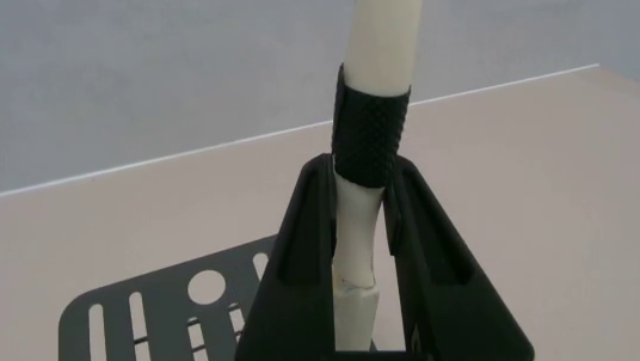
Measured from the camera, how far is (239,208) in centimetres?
41.2

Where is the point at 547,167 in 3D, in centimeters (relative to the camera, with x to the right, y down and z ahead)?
(26.5, -1.5, 44.5)

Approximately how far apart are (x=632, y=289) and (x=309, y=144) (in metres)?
0.356

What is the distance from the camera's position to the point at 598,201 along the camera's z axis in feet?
1.325

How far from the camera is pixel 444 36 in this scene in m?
0.503

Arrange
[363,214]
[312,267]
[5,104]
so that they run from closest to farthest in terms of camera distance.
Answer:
1. [312,267]
2. [363,214]
3. [5,104]

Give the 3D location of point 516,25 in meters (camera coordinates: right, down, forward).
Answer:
(0.268, -0.211, 0.528)

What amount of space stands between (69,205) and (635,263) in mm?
563

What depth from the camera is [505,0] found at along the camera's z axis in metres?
0.497

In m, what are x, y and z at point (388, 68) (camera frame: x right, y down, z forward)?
(0.016, -0.026, 0.093)

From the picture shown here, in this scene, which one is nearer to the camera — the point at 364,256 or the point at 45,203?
the point at 364,256

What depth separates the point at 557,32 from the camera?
557 millimetres

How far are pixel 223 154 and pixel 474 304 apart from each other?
0.434 m

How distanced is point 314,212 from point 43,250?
15.22 inches

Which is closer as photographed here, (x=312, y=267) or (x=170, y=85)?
(x=312, y=267)

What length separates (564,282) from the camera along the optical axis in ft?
1.089

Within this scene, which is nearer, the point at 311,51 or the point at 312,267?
the point at 312,267

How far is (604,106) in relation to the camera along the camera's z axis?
537 mm

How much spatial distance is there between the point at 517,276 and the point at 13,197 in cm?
51.8

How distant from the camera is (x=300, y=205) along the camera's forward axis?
98 millimetres

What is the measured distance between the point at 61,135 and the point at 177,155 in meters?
0.117

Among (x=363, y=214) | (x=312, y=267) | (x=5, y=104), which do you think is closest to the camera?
(x=312, y=267)

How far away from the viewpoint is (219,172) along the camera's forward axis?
0.453m
